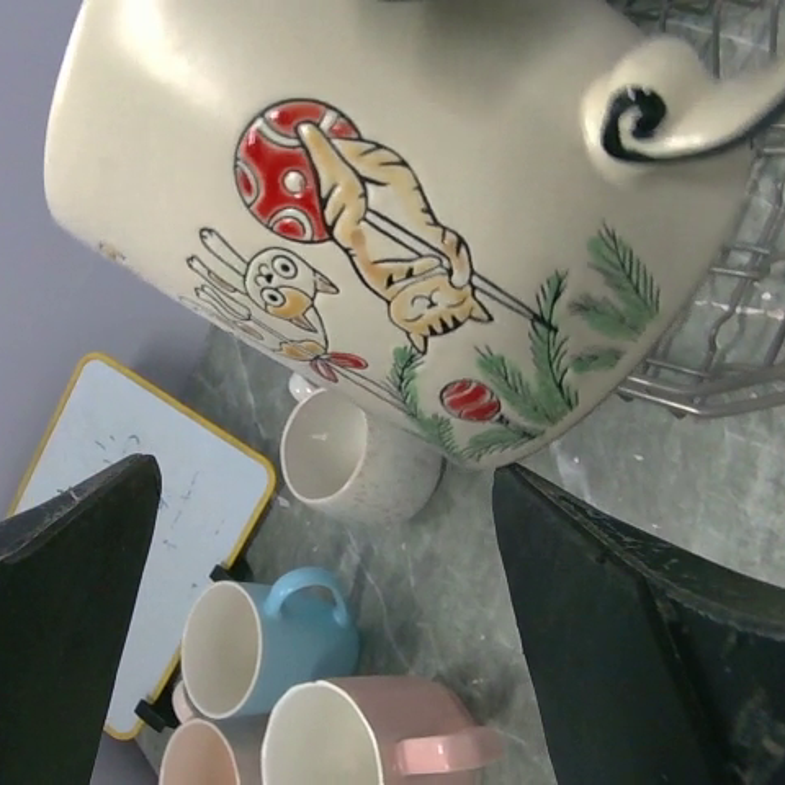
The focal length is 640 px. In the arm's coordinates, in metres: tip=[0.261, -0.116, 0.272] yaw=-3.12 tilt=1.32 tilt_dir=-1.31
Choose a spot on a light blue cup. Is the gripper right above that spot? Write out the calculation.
Light blue cup: at (272, 636)
Spot straight below the gripper: (696, 564)
Offset right in the picture ~ -0.215 m
Offset up in the picture ~ -0.034 m
Picture right, in the arm's axes = (cos(yaw), sin(yaw)) = (cos(-3.12), sin(-3.12)) = (-1.000, -0.022)
Picture up, in the arm's axes = (-sin(yaw), cos(yaw)) = (0.022, -1.000)
Move = offset right * picture right + offset up * picture up = -0.215 * (-1.000, -0.022) + (-0.034) * (0.022, -1.000) = (0.214, 0.039) m
New position = tip + move = (0.261, -0.116) + (0.214, 0.039) = (0.475, -0.077) m
Length of the move = sqrt(0.214**2 + 0.039**2) = 0.218 m
Lined up (within 0.02 m)? 0.218 >= 0.02, so no
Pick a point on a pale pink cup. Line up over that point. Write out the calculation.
Pale pink cup: at (403, 748)
Spot straight below the gripper: (696, 564)
Offset right in the picture ~ -0.114 m
Offset up in the picture ~ -0.085 m
Picture right, in the arm's axes = (cos(yaw), sin(yaw)) = (cos(-3.12), sin(-3.12)) = (-1.000, -0.022)
Picture up, in the arm's axes = (-sin(yaw), cos(yaw)) = (0.022, -1.000)
Move = offset right * picture right + offset up * picture up = -0.114 * (-1.000, -0.022) + (-0.085) * (0.022, -1.000) = (0.112, 0.088) m
New position = tip + move = (0.261, -0.116) + (0.112, 0.088) = (0.373, -0.028) m
Length of the move = sqrt(0.112**2 + 0.088**2) = 0.142 m
Already lined up (within 0.02 m)? 0.142 >= 0.02, so no
